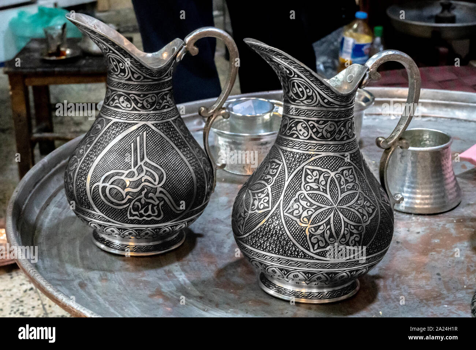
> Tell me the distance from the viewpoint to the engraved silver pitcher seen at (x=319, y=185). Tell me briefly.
89.9 cm, roughly.
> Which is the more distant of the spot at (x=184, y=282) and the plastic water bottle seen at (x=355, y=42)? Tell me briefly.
The plastic water bottle seen at (x=355, y=42), it's more distant.
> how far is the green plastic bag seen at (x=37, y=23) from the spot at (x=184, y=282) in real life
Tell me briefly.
Roughly 191.2 cm.
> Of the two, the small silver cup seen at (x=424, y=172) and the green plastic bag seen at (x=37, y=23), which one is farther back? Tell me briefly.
I'd go with the green plastic bag.
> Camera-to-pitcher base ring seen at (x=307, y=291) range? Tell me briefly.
Its depth is about 93.1 cm.
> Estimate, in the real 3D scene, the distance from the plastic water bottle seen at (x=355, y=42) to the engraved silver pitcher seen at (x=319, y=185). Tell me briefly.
They're about 143.1 cm apart.
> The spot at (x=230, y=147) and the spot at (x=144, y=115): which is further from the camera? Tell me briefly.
The spot at (x=230, y=147) is further away.
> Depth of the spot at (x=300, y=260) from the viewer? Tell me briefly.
Depth: 90.0 cm.
